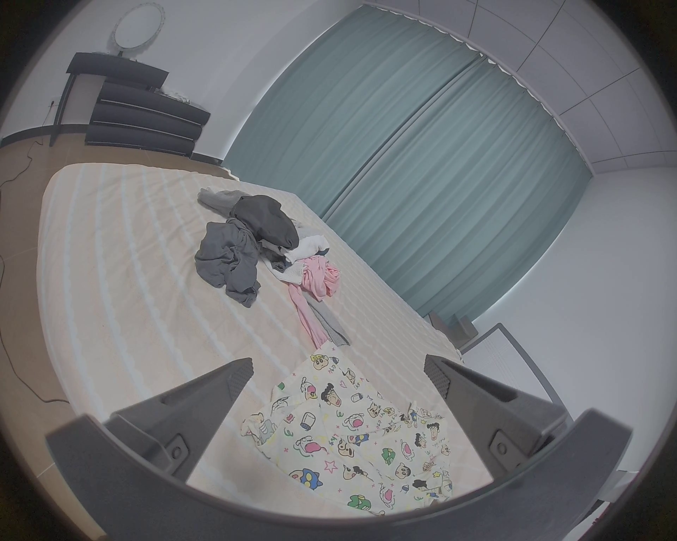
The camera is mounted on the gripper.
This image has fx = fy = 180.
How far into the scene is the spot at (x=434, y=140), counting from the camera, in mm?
1221 mm
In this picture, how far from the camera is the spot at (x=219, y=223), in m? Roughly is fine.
0.38 m
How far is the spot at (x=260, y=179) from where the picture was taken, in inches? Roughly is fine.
70 in
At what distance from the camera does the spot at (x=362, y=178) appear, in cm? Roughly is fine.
148 cm
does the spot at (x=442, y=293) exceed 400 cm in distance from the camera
no
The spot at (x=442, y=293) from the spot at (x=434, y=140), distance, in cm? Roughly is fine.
137 cm
